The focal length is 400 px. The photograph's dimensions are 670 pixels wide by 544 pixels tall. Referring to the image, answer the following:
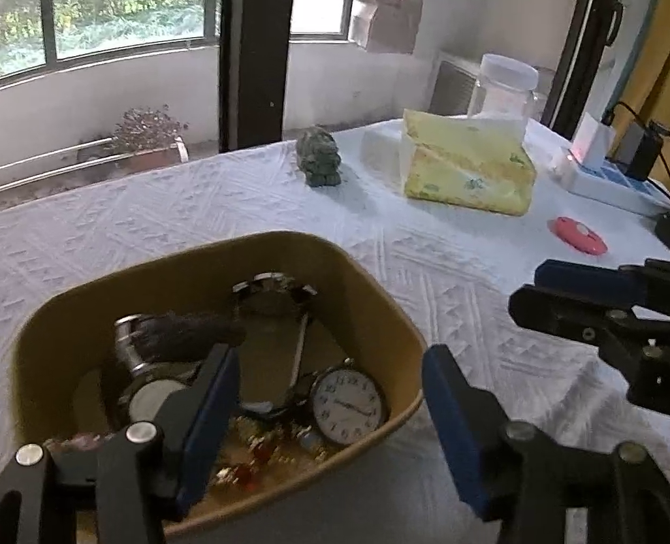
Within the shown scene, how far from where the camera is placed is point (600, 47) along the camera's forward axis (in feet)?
2.353

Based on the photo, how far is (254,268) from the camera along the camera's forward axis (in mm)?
205

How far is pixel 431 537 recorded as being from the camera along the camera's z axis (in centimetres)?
15.0

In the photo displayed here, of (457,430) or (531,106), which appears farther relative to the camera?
(531,106)

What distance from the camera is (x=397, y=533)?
151 millimetres

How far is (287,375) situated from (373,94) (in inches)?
86.85

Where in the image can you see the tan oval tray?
[373, 275]

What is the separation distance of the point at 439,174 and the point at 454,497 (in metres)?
0.249

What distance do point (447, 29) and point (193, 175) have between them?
89.96 inches

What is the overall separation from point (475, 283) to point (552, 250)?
0.101m

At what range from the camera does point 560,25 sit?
136.2 cm

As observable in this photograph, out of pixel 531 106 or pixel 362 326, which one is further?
pixel 531 106

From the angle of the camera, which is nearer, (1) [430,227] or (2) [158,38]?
(1) [430,227]

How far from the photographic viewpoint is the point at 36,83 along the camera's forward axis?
1.194 metres

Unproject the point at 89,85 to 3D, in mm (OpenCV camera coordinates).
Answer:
(-1047, -782, 1338)

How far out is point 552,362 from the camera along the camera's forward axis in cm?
22.8

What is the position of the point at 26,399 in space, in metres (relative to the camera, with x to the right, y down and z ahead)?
(-0.123, 0.053, 0.120)

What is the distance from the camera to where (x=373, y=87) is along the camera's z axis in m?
2.084
